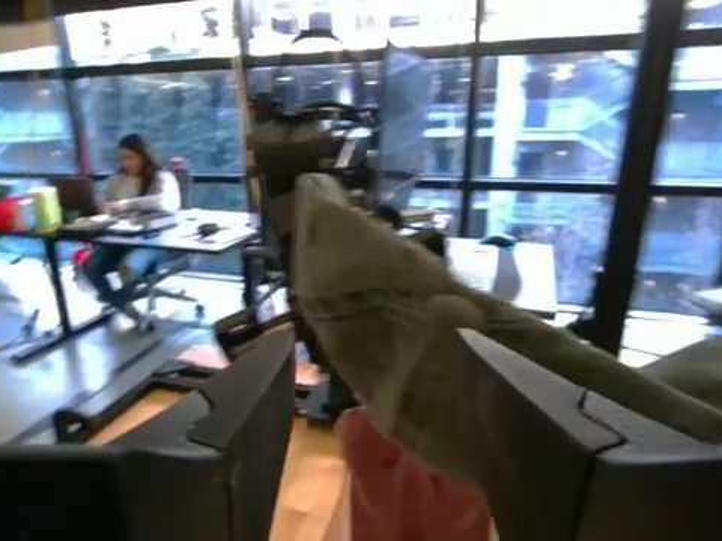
distance camera the point at (199, 113)
Options: 3.72 metres | 2.48 metres
=> 3.72 metres
Looking at this photo, what's the depth of the point at (611, 251)?
Options: 0.61 metres | 0.93 metres
=> 0.61 metres
Could you check if the point at (683, 163) is closer to the camera than 6 metres?
Options: Yes | No
=> Yes
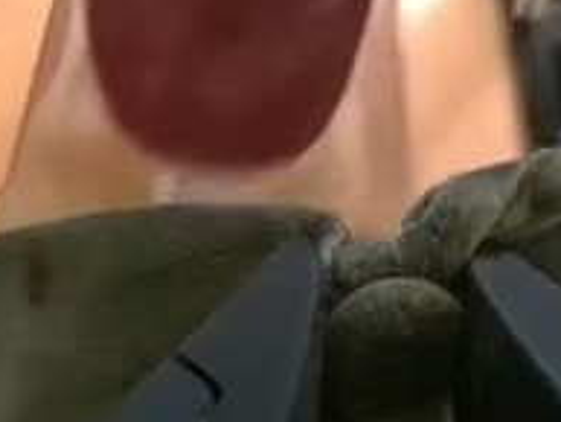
distance camera the point at (91, 85)
Options: 0.87 metres | 0.52 metres
=> 0.52 metres
Looking at this photo, what's the depth of the point at (501, 403)?
Options: 0.07 metres | 0.05 metres | 0.02 metres | 0.03 metres
=> 0.07 metres
Could you check if the point at (251, 13) is closer to the camera than 1 metre?
Options: Yes | No
=> Yes
